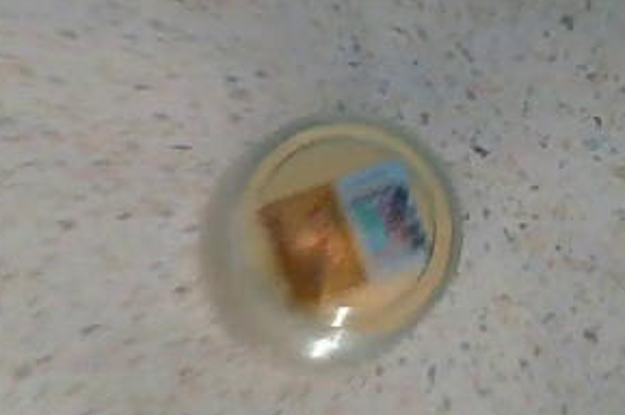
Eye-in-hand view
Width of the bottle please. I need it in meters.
About 0.072 m.
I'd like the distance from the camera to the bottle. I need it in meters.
About 0.235 m.
